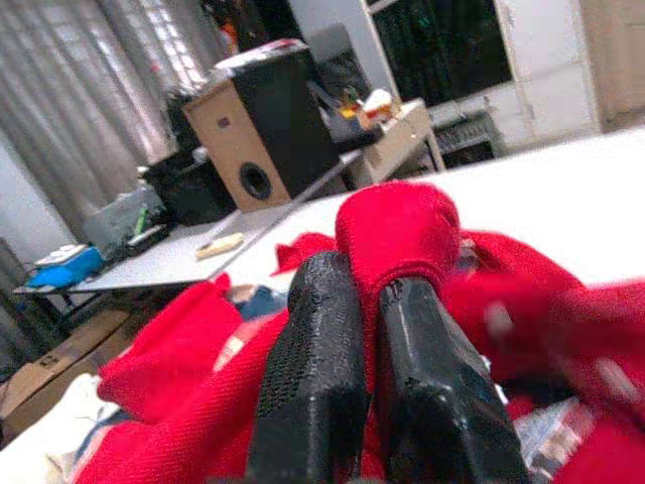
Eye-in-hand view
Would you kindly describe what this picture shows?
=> A black two-fingered gripper is pinching red fabric over a pile of cloth on a white surface, with a speaker-like box on a table, grey curtains and a pale cabinet in the background.
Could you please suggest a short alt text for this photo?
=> A black gripper holds red fabric above a pile of cloth in a room.
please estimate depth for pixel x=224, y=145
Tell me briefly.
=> Pixel x=224, y=145 is at a depth of 103.4 cm.
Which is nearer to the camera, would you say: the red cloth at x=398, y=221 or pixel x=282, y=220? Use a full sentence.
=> Looking at the red cloth at x=398, y=221 and pixel x=282, y=220, the camera sits closer to the red cloth at x=398, y=221.
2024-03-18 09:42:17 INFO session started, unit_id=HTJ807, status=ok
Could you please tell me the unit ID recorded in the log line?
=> The unit ID is HTJ807.
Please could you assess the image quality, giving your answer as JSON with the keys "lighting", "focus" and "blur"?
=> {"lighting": "bright, with the white surface overexposed", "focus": "soft overall", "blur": "motion blur on the red fabric at the right"}
